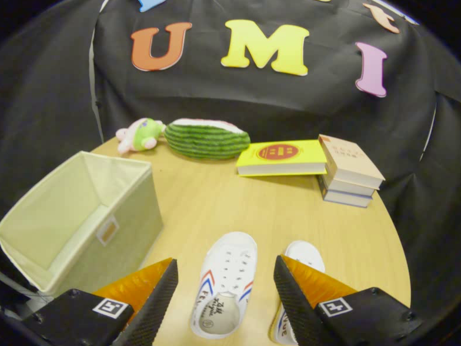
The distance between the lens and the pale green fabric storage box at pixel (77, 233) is 32.5 centimetres.
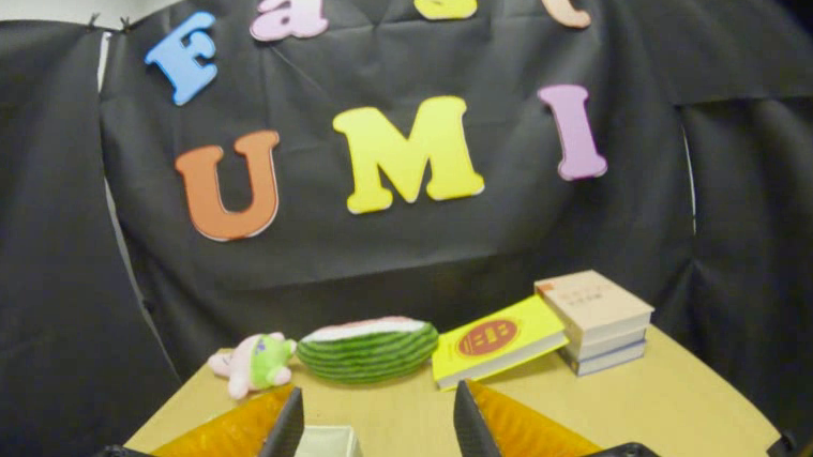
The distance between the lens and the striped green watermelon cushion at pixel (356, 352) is 62.9 centimetres.
